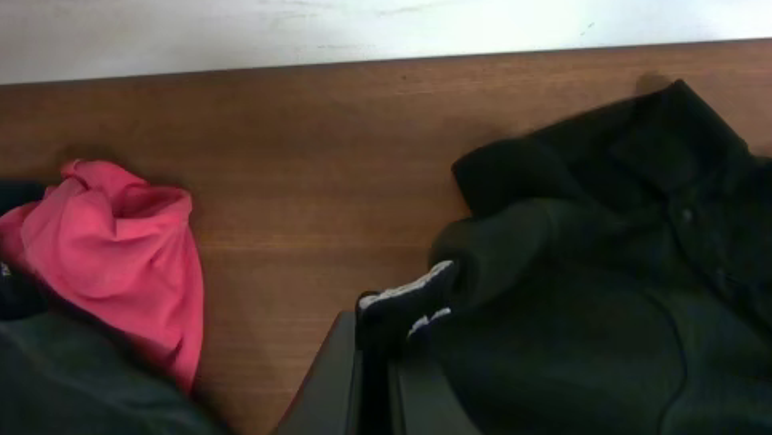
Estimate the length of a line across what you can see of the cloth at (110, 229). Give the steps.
Real size ≈ 9.7 cm
Opposite edges: (72, 302), (138, 180)
Apparent size = √((138 - 72)² + (302 - 180)²) = 139 px
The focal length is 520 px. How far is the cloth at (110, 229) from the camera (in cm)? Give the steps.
Depth = focal length · real size / apparent size = 520 · 9.7 / 139 = 36.3 cm
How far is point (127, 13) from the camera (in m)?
0.348
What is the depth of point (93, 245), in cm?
35.0
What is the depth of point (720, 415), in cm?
28.4
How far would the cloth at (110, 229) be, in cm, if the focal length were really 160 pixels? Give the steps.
Depth = focal length · real size / apparent size = 160 · 9.7 / 139 = 11.2 cm
